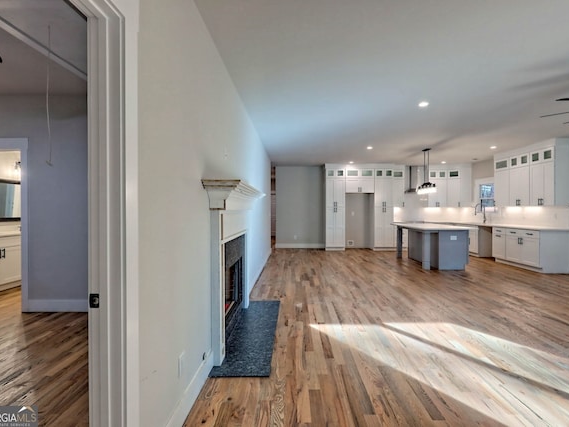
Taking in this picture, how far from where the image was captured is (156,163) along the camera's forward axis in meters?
1.53

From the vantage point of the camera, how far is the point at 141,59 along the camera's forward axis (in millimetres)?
1390

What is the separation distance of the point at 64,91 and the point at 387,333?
491 cm

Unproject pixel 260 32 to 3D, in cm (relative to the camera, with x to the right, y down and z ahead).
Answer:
(-20, -151, 245)

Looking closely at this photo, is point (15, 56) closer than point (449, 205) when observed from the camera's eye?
Yes

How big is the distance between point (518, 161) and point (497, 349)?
6026 mm

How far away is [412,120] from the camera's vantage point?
474cm

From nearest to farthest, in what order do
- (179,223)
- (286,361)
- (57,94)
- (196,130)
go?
1. (179,223)
2. (196,130)
3. (286,361)
4. (57,94)

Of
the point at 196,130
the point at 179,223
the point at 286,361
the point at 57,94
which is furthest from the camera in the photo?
the point at 57,94

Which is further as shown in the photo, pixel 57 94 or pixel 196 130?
pixel 57 94

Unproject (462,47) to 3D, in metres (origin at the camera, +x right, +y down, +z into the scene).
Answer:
(1.62, -1.51, 2.61)

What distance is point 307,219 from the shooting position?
9.96 metres

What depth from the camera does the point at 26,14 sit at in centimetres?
210

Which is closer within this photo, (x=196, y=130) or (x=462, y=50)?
(x=196, y=130)

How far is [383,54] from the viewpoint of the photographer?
9.07ft

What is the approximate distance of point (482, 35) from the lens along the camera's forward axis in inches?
95.2

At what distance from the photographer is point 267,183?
800 centimetres

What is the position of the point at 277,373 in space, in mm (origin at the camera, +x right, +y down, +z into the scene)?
(-53, 1285, 2353)

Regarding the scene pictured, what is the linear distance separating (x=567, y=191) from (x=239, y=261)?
6.85 m

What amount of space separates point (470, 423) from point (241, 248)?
8.56 ft

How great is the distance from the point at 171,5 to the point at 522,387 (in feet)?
11.5

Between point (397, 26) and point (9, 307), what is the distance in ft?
18.3

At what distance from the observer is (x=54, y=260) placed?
3947 mm
